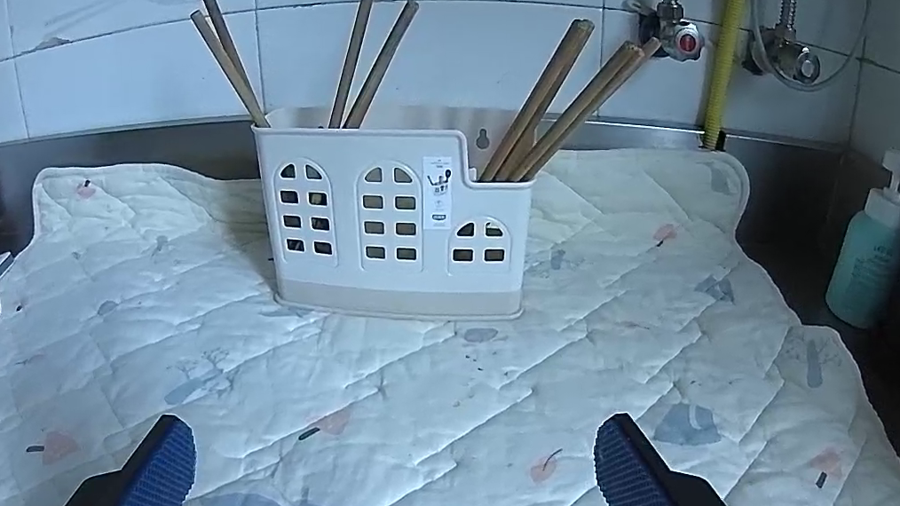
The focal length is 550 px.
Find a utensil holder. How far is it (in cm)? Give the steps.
Position in the image: (380, 219)
Endpoints: (266, 205), (528, 216)
Apparent size = √((528 - 266)² + (216 - 205)²) = 262 px
Actual size ≈ 18.7 cm
Depth = focal length × actual size / apparent size = 550 × 18.7 / 262 = 39.3 cm
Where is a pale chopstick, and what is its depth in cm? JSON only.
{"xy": [523, 127], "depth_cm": 32.0}
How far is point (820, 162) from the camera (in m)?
0.447
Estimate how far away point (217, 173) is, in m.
0.533
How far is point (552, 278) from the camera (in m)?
0.445
